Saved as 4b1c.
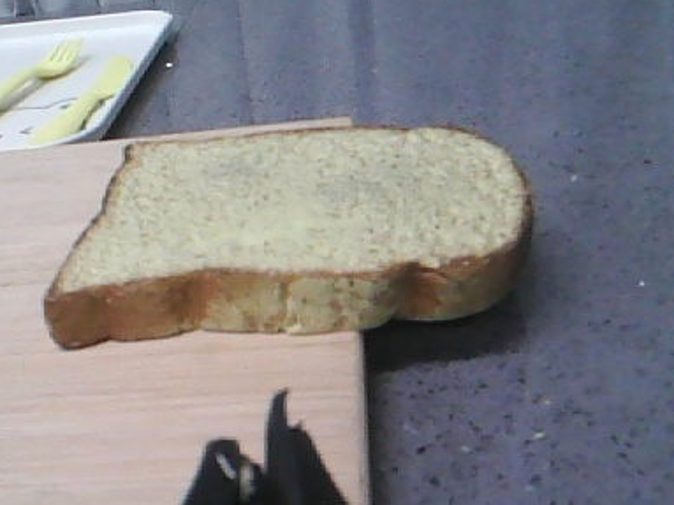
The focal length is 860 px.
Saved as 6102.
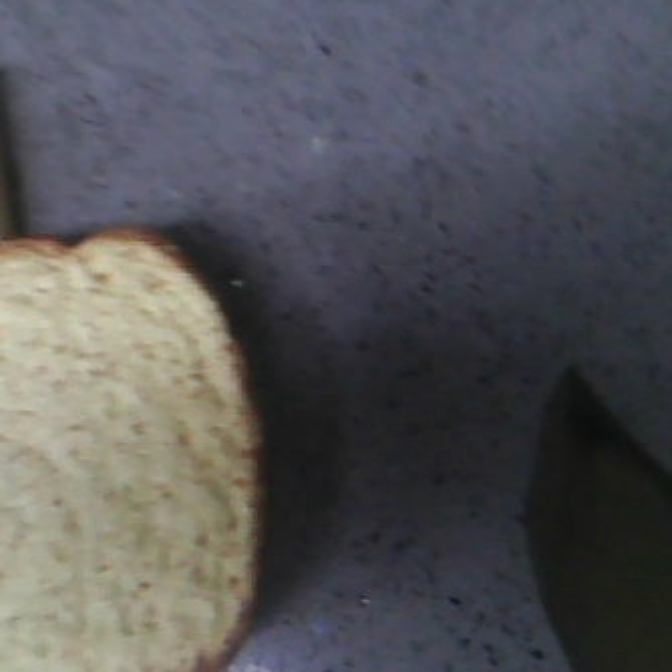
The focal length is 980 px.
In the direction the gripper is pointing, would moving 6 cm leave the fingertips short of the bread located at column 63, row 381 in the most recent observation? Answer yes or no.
yes
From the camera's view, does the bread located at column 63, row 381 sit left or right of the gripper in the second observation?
left
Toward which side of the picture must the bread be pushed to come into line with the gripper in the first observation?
left
